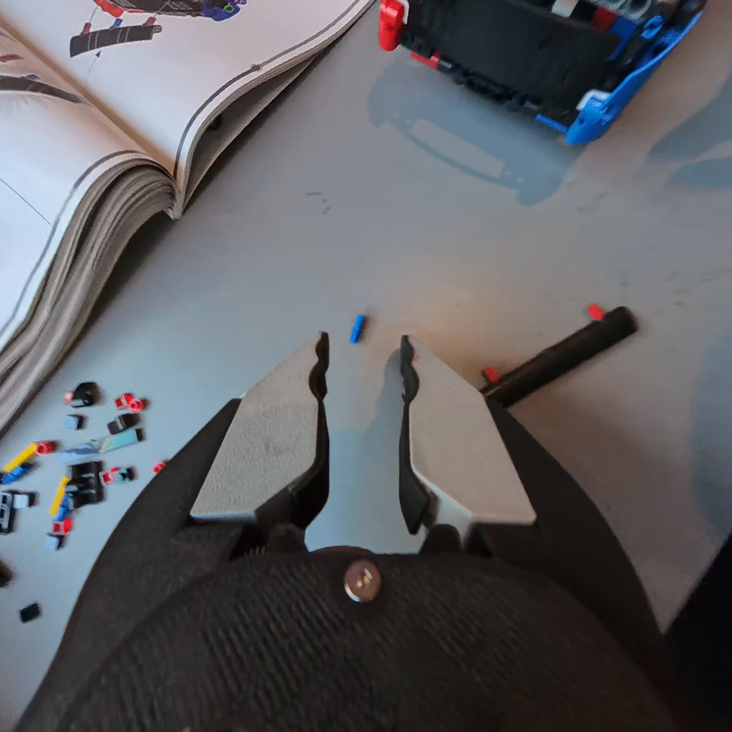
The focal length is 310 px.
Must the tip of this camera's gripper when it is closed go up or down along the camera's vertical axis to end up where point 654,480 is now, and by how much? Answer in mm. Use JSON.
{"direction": "down", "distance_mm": 75}

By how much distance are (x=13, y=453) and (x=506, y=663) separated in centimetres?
26.9

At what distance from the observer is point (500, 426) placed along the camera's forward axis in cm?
8.5

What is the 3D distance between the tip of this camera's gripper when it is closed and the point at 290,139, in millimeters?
133

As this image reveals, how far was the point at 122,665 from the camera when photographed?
41 millimetres

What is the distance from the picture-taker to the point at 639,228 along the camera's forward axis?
169 mm

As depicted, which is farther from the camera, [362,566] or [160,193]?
[160,193]

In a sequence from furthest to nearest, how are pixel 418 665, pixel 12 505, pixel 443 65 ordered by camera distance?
pixel 12 505 > pixel 443 65 > pixel 418 665

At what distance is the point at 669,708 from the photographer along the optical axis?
0.041 m

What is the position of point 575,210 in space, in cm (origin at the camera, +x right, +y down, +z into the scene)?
(11.7, -8.7, 17.2)

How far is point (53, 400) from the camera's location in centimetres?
18.3

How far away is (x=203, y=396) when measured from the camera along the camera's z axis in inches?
7.03

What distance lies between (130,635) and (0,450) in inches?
9.09

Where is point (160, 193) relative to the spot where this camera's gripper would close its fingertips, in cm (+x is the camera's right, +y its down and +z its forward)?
(-11.0, -7.8, 1.3)

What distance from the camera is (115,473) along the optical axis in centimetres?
17.5

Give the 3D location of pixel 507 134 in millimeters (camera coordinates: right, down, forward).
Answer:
(81, -133, 177)

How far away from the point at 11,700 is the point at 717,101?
1.700ft

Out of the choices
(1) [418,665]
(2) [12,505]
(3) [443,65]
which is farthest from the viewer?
(2) [12,505]

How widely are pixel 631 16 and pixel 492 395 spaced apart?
150mm

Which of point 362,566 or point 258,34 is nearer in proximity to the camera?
point 362,566

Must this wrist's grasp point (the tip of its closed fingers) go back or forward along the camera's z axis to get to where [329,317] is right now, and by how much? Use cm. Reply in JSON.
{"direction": "forward", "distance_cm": 2.5}

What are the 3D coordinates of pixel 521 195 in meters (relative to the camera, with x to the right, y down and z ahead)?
(0.088, -0.097, 0.174)

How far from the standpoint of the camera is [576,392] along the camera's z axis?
0.544 ft

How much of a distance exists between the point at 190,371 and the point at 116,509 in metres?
0.090

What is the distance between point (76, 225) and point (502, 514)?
0.206m

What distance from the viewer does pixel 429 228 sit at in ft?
0.579
